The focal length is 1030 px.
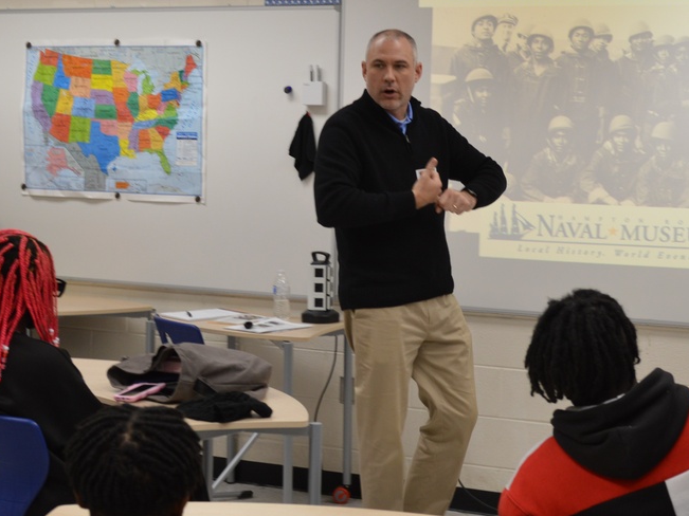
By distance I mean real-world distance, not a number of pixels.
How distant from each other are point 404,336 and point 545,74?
61.6 inches

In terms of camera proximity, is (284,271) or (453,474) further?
(284,271)

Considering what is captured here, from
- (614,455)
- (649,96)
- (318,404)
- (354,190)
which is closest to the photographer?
(614,455)

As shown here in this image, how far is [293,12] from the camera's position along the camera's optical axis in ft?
15.6

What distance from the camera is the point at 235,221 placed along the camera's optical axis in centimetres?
494

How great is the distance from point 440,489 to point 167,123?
8.15 ft

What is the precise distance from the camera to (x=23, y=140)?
17.7 feet

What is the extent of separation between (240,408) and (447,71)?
2.11 meters

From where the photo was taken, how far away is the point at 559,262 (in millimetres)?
4303

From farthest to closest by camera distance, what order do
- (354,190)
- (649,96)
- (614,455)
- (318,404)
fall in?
(318,404) → (649,96) → (354,190) → (614,455)

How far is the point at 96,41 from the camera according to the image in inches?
205

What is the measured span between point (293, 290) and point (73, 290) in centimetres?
125

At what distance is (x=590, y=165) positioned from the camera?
423 centimetres

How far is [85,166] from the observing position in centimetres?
527

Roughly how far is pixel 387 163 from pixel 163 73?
2.06 m

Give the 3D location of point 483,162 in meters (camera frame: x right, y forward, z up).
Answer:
(0.49, 3.60, 0.34)

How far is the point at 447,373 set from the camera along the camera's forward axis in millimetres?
3431

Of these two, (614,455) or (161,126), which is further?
(161,126)

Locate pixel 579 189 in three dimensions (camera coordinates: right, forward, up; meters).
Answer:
(0.98, 4.25, 0.29)

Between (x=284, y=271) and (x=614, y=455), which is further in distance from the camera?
(x=284, y=271)

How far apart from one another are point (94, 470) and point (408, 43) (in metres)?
2.25

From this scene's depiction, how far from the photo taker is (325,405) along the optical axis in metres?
4.87

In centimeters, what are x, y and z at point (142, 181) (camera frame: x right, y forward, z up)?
(-99, 514, 38)
